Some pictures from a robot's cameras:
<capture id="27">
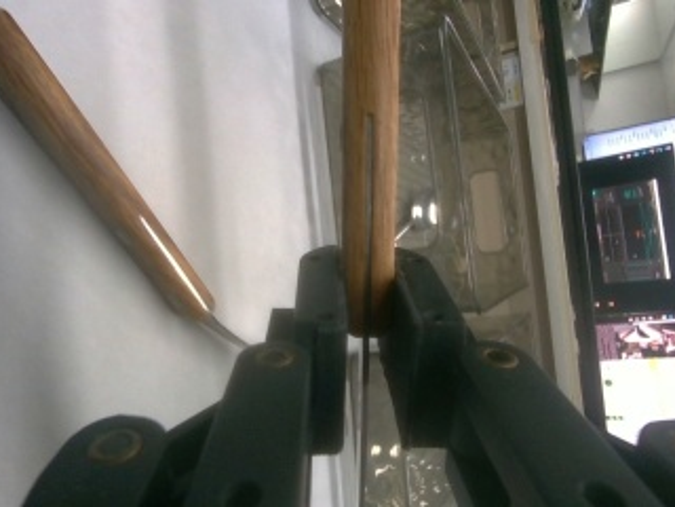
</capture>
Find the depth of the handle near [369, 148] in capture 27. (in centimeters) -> Approx. 8.3 centimetres.
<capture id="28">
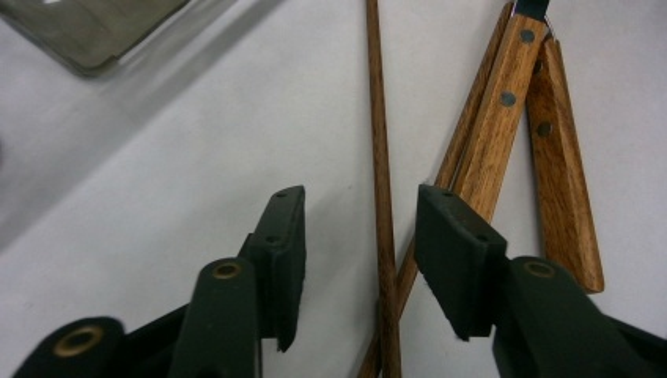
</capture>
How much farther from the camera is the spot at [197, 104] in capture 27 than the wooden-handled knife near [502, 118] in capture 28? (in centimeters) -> 5.1 centimetres.
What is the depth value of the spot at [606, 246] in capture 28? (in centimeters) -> Approx. 13.7 centimetres.
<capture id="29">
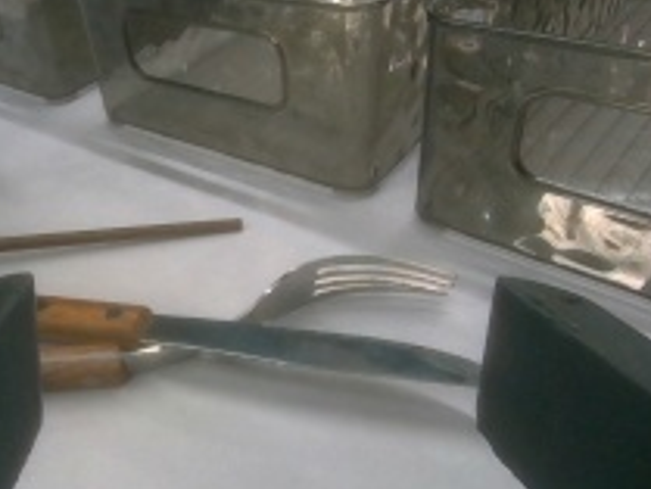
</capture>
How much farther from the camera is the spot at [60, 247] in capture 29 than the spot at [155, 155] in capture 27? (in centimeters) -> 10.0 centimetres.
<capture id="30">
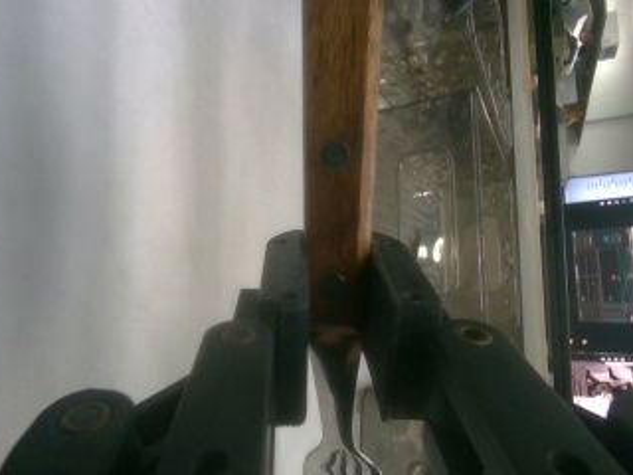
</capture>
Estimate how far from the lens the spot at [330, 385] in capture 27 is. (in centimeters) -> Approx. 7.3 centimetres.
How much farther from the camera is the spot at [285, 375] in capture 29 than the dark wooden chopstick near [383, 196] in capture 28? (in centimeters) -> 7.6 centimetres.
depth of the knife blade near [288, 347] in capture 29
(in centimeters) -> Approx. 19.4 centimetres.
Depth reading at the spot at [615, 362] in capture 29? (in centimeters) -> Approx. 8.1 centimetres.
